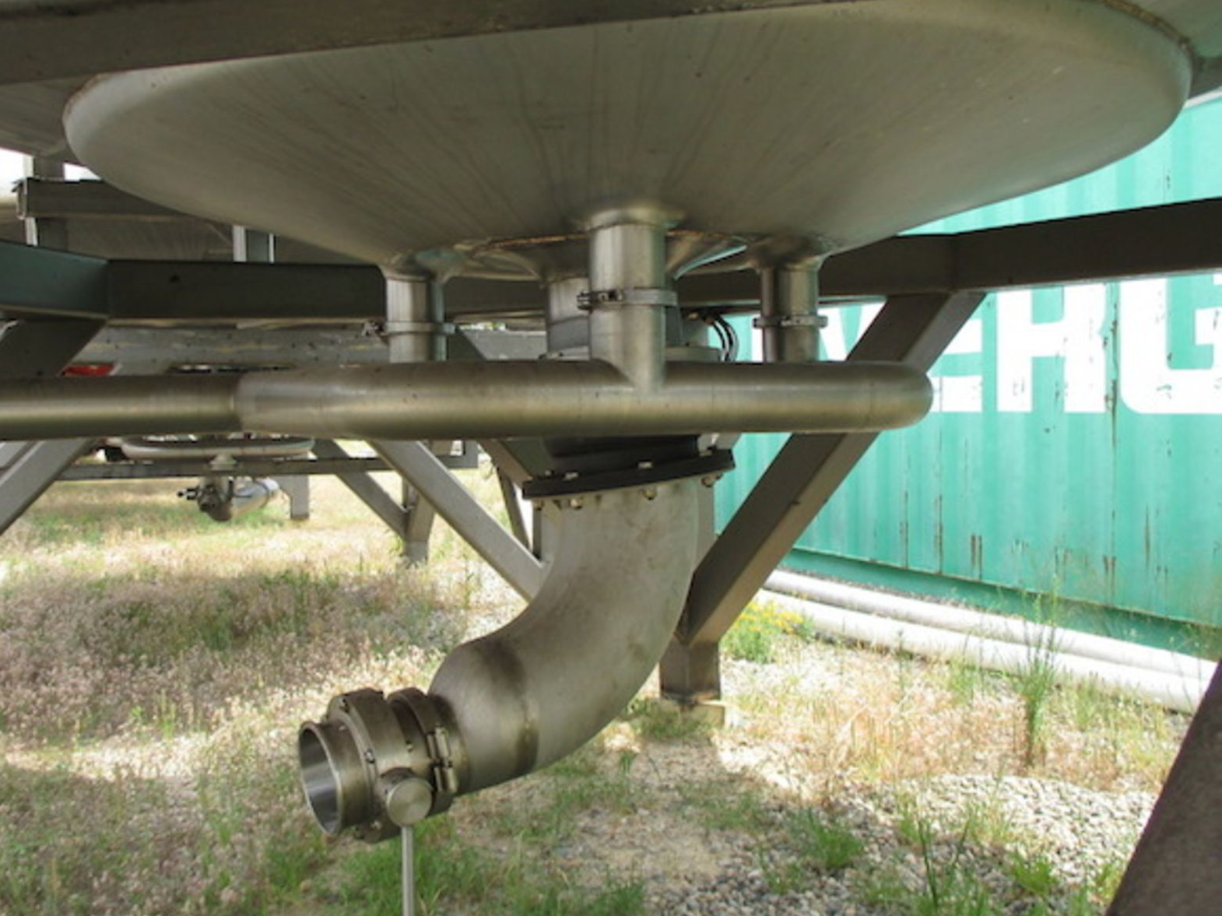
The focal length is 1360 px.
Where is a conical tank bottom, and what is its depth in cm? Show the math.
Location: (648, 124)
Endpoints: (83, 159), (1186, 88)
Span in pixels = sqrt((1186 - 83)^2 + (159 - 88)^2) = 1105 px
Real span: about 157.5 cm
Depth = focal length * real span / span in pixels = 1360 * 157.5 / 1105 = 193.8 cm
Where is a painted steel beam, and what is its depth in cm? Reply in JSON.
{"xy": [128, 346], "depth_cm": 479.9}
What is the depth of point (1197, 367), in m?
6.20
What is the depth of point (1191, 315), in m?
6.12
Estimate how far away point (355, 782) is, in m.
2.51
